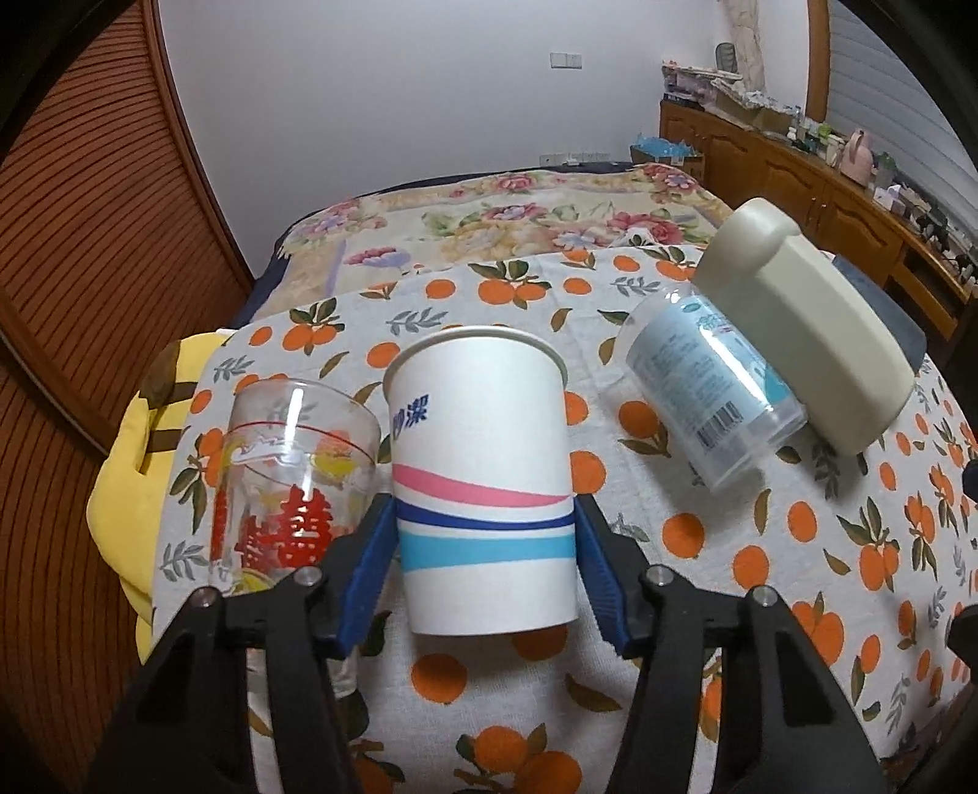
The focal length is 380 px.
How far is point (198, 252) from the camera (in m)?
0.672
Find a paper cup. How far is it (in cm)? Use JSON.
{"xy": [480, 444], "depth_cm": 9.8}
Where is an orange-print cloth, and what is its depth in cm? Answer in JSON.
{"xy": [551, 715], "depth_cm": 9.9}
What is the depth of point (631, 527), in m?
0.141
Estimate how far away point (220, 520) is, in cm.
9.5
